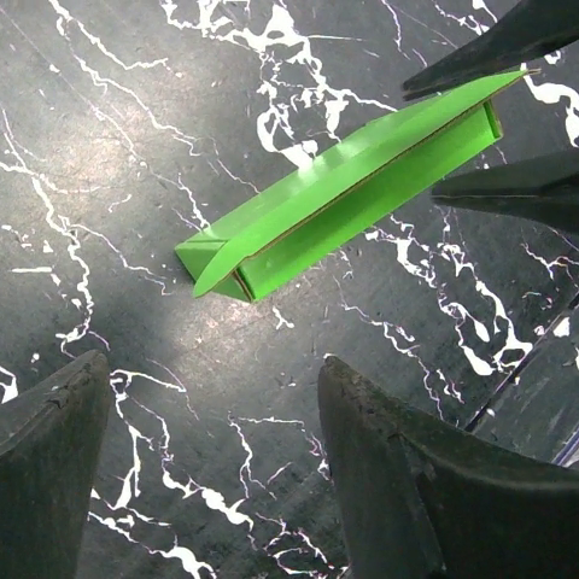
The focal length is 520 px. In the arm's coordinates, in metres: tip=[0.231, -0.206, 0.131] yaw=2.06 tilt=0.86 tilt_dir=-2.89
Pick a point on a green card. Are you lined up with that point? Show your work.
Green card: pixel (313, 211)
Going straight down, the gripper lands at: (154, 319)
Offset right in the image ≈ 0.040 m
Offset up in the image ≈ 0.044 m
Image right, in the arm's axes = (cos(yaw), sin(yaw)) = (cos(2.06), sin(2.06)) = (-0.470, 0.883)
Image up, in the arm's axes = (-sin(yaw), cos(yaw)) = (-0.883, -0.470)
Move = offset right * image right + offset up * image up = 0.040 * (-0.470, 0.883) + 0.044 * (-0.883, -0.470) = (-0.058, 0.015) m
Target = tip + move = (0.231, -0.206) + (-0.058, 0.015) = (0.173, -0.191) m
Length of the move = sqrt((-0.058)^2 + 0.015^2) = 0.060 m
Lined up (within 0.02 m)? 0.060 >= 0.02, so no
